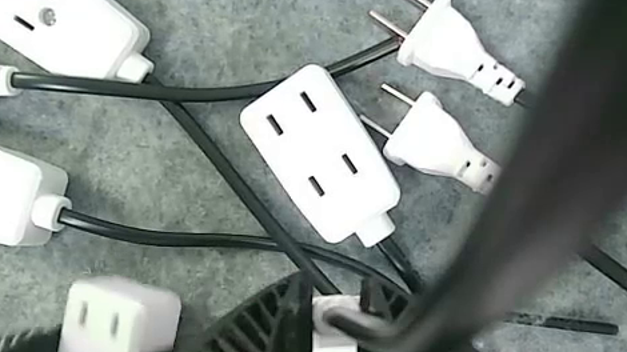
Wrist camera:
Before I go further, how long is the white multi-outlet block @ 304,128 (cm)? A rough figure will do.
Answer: roughly 6 cm
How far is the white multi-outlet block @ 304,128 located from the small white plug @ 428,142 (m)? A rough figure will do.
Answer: roughly 0.04 m
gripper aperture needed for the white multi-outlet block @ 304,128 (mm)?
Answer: roughly 29 mm
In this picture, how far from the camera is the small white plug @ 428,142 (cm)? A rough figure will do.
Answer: roughly 18 cm
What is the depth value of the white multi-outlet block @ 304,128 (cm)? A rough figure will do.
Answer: roughly 18 cm
